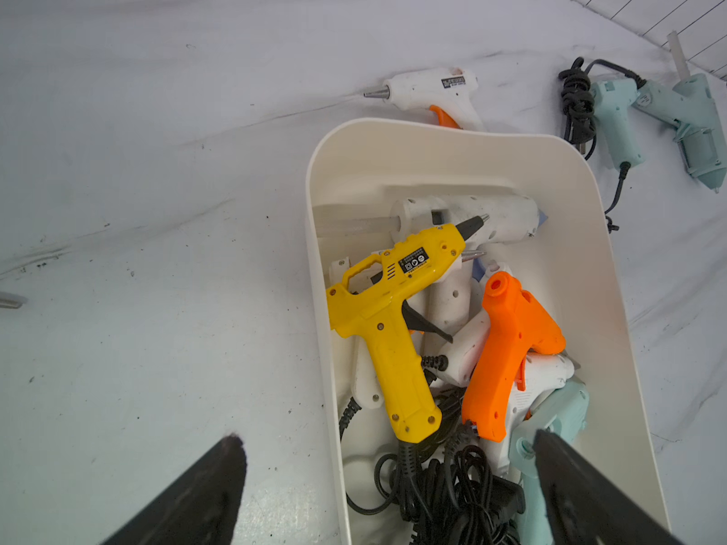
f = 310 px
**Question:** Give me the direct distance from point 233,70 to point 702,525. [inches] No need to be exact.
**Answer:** I get 28 in.

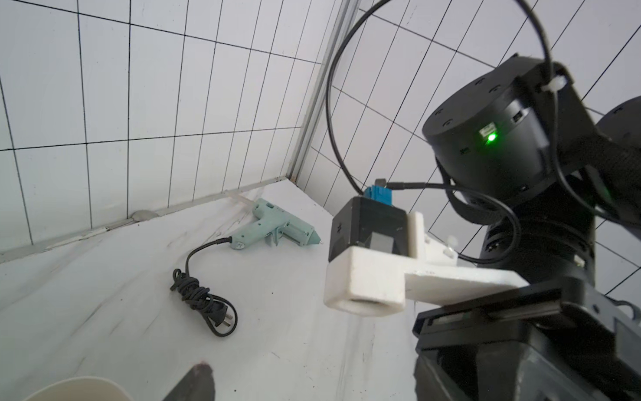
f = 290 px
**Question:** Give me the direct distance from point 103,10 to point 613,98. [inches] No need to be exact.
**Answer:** I get 30 in.

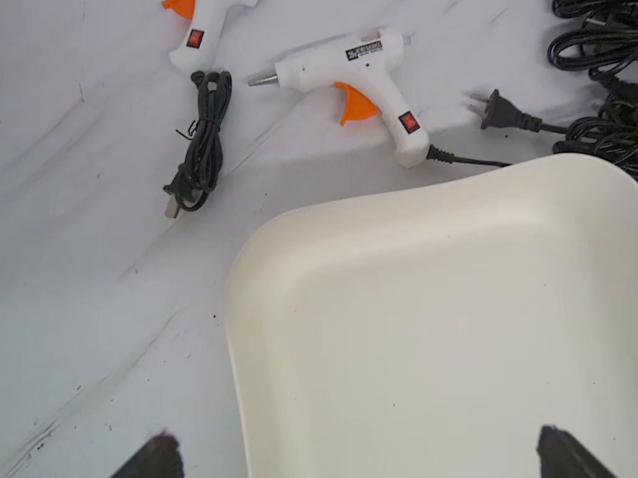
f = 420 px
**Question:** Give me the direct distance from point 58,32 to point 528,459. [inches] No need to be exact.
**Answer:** I get 18 in.

